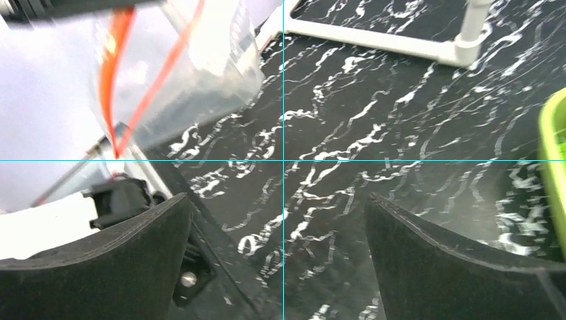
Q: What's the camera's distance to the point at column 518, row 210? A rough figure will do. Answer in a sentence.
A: Judging by eye, the point at column 518, row 210 is 35 cm from the camera.
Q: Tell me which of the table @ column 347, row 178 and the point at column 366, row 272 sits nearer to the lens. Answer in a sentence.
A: Comparing how far the table @ column 347, row 178 and the point at column 366, row 272 are from the camera, the nearer is the point at column 366, row 272.
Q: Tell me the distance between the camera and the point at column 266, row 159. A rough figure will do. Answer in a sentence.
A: The camera is separated from the point at column 266, row 159 by 49 cm.
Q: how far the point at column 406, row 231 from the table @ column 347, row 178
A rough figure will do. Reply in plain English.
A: Straight-line distance, the point at column 406, row 231 to the table @ column 347, row 178: 34 cm.
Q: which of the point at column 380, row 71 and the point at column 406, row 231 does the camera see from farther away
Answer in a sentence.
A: Of the point at column 380, row 71 and the point at column 406, row 231, the camera is farther from the point at column 380, row 71.
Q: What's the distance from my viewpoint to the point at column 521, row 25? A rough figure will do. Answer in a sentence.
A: The depth of the point at column 521, row 25 is 47 cm.
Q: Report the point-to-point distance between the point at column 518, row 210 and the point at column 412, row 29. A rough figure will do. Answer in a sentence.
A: The Euclidean distance from the point at column 518, row 210 to the point at column 412, row 29 measures 35 cm.
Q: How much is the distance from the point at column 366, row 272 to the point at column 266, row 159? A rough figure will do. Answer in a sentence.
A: The point at column 366, row 272 and the point at column 266, row 159 are 23 cm apart.
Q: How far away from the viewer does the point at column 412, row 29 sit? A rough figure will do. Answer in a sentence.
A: The range from the camera to the point at column 412, row 29 is 53 cm.
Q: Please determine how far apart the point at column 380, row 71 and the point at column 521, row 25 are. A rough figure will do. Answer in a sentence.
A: The distance of the point at column 380, row 71 from the point at column 521, row 25 is about 22 cm.
